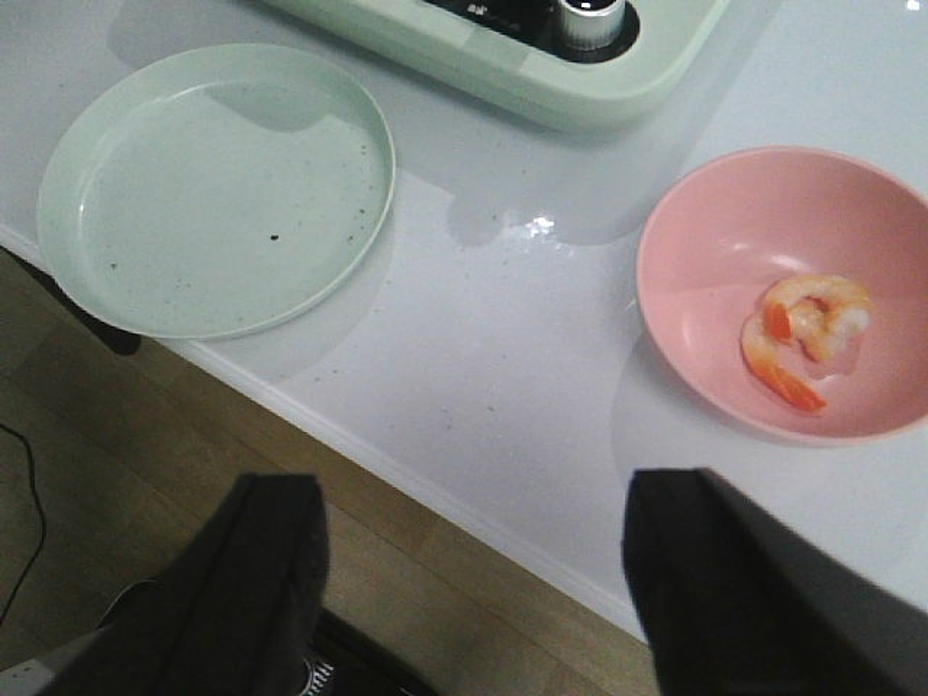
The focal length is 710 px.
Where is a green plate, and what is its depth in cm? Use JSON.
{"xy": [218, 192], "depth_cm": 38.9}
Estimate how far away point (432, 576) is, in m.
1.053
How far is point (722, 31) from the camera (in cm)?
42.5
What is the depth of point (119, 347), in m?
1.220
